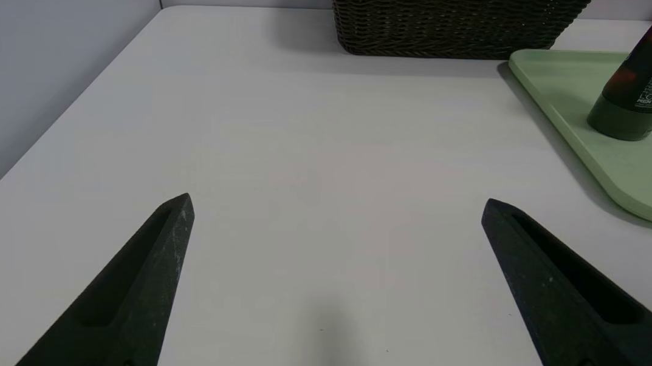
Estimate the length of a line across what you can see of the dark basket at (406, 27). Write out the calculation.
True size ≈ 23.8 cm
Opposite edges: (336, 28), (565, 28)
Apparent size = 565 − 336 = 229 px
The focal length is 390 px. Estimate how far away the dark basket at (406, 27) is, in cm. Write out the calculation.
Depth = focal length × true size ÷ apparent size = 390 × 23.8 ÷ 229 = 40.5 cm
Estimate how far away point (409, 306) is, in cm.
20.4
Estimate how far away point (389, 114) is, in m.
0.345
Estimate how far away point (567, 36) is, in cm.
49.9
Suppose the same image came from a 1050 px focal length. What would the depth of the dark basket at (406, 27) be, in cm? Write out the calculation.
Depth = focal length × true size ÷ apparent size = 1050 × 23.8 ÷ 229 = 109.1 cm
